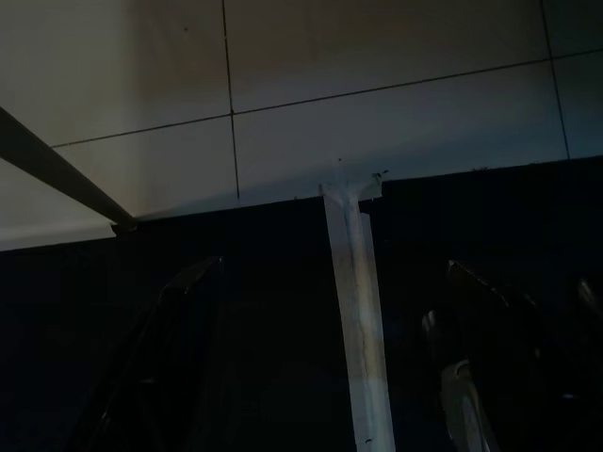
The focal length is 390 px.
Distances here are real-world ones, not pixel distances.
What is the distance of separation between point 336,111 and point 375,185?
0.153 meters

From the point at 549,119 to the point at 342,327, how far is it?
1.581 ft

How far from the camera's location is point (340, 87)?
69.8cm

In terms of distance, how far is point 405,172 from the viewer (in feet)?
2.136

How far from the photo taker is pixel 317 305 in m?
0.654

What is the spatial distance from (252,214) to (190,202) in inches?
4.85

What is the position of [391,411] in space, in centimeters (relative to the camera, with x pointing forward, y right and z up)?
(62.1, 13.8, -30.3)

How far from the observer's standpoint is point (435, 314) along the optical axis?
24.41 inches

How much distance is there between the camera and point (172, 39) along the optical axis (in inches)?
30.34

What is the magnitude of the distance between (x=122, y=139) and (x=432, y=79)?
600 millimetres

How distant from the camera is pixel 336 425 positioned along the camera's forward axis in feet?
2.077

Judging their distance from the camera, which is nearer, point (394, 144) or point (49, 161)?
point (49, 161)

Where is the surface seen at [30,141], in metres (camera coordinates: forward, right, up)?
(0.426, -0.307, 0.093)

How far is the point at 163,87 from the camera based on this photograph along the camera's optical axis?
761 millimetres

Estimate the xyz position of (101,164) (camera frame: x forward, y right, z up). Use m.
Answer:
(0.762, -0.407, 0.121)

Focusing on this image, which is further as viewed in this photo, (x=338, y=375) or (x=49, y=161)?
(x=338, y=375)

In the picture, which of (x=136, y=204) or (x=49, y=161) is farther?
(x=136, y=204)

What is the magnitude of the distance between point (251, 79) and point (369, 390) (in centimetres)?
59.6

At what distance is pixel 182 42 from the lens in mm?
766

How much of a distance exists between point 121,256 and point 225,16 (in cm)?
51.0

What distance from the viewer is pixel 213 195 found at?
708 millimetres
